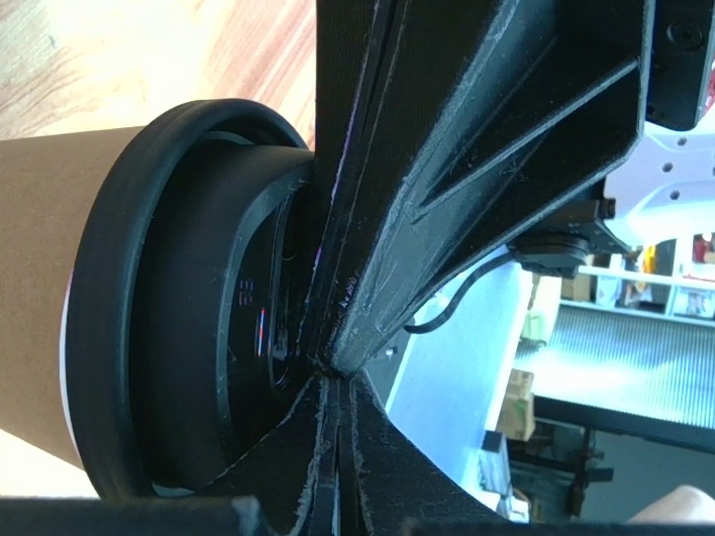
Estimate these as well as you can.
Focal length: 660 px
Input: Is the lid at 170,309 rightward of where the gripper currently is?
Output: no
